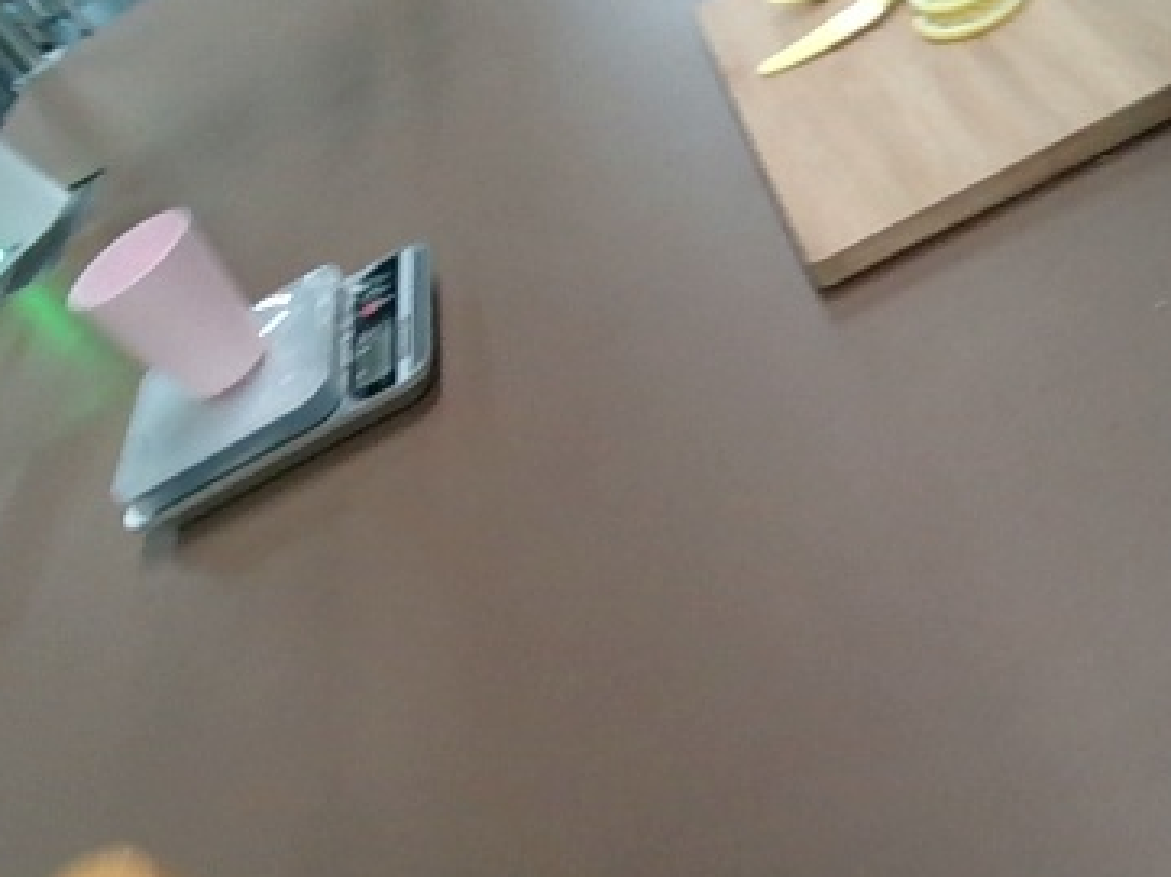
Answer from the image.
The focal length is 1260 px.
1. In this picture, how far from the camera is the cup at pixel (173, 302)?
26.0 inches
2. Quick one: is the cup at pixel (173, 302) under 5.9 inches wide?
yes
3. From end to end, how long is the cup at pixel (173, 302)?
3.9 inches
